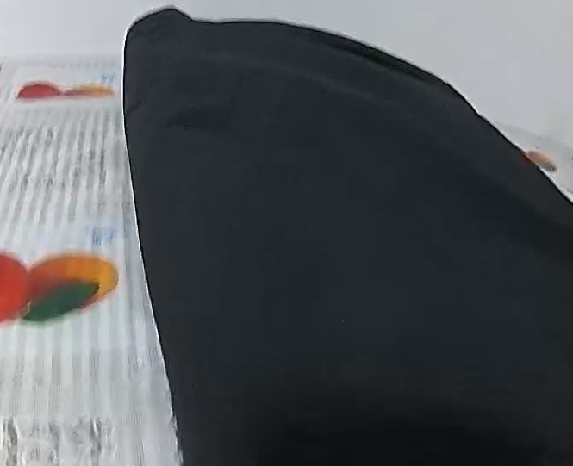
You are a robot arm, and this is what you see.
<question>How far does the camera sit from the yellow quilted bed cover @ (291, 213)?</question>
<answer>I can't spot any yellow quilted bed cover.</answer>
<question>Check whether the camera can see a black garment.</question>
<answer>Yes.</answer>
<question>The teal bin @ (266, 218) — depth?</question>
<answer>No teal bin in view, so I can't say.</answer>
